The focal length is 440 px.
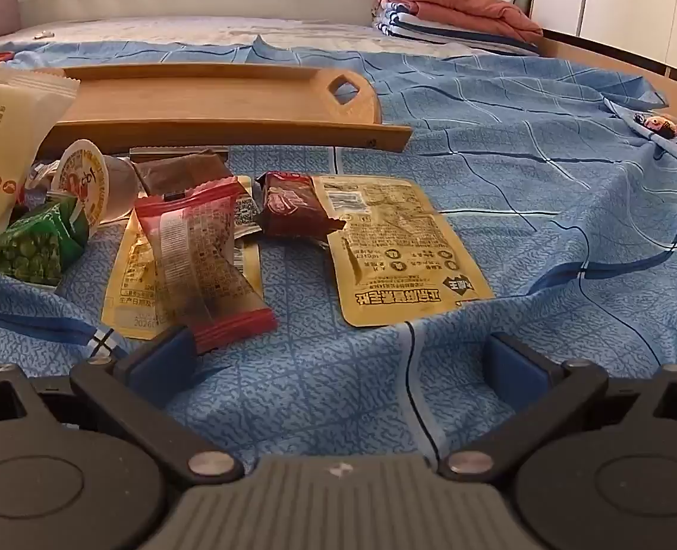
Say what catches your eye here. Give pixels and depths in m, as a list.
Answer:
- bamboo tray [205,100]: 0.392 m
- pink candy pack [200,255]: 0.154 m
- flat yellow pouch [394,247]: 0.196 m

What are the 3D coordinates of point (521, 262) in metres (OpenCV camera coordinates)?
(0.083, -0.005, 0.189)

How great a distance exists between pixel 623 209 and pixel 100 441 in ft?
0.979

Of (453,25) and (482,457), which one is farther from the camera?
(453,25)

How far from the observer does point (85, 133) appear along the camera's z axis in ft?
0.856

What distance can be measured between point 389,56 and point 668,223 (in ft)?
2.058

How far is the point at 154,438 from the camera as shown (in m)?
0.064

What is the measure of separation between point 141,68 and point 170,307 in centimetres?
43.2

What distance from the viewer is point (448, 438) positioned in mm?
120

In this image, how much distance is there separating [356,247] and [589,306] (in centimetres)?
10.8

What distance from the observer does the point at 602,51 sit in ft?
3.479

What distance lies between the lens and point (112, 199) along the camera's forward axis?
19.0cm

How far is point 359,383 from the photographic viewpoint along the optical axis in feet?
0.416

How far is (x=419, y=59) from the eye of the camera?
77.1 centimetres

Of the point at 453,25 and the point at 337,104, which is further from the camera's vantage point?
the point at 453,25

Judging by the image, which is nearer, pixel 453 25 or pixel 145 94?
pixel 145 94

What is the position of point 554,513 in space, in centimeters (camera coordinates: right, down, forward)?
(2.7, 3.1, 4.6)

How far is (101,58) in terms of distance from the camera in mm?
593
